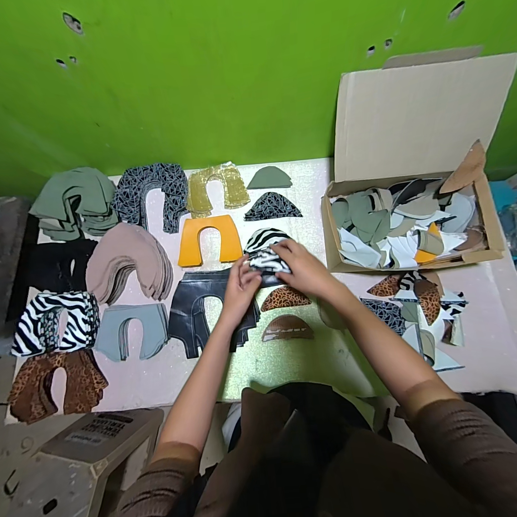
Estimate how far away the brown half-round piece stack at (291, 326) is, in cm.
52.9
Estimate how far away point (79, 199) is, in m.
0.546
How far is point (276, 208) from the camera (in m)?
0.595
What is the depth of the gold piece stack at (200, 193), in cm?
61.4
